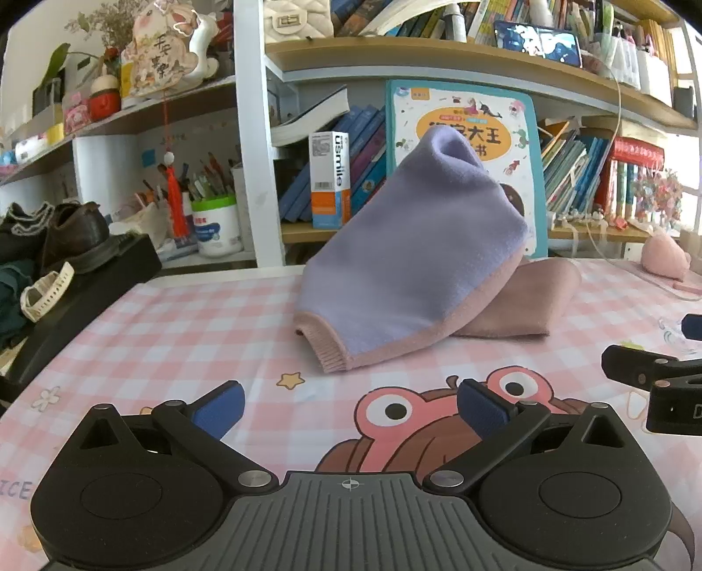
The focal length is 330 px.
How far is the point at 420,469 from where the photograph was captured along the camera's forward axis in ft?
0.52

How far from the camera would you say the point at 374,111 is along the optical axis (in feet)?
1.52

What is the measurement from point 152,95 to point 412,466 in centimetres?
59.4

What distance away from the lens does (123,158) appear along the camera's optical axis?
1.960 feet

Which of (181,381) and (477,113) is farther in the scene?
(477,113)

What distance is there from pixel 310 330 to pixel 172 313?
20.5cm

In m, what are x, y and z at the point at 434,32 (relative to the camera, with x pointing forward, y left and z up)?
(0.397, -0.137, 0.451)

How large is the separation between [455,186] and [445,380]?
20.3cm

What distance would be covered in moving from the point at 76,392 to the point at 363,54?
56.7 cm

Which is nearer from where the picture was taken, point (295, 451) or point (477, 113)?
point (295, 451)

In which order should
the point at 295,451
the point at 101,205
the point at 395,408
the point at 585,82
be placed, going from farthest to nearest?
1. the point at 101,205
2. the point at 585,82
3. the point at 395,408
4. the point at 295,451

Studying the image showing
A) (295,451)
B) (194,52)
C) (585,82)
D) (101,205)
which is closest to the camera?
(295,451)

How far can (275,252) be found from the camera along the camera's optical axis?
46.9 centimetres

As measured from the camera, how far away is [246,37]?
1.073ft

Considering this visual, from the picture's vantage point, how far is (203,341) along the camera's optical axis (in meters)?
0.29

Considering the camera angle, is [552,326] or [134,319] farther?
[134,319]

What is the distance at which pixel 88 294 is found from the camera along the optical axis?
32.7 cm

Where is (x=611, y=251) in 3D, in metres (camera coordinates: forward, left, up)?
(0.494, -0.515, 0.101)

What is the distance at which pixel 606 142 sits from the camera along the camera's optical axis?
0.45m

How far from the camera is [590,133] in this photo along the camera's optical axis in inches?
20.75

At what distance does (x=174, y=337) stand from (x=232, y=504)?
294 mm

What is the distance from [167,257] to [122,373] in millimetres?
363

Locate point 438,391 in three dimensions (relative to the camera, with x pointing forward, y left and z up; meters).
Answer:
(0.215, -0.059, -0.061)
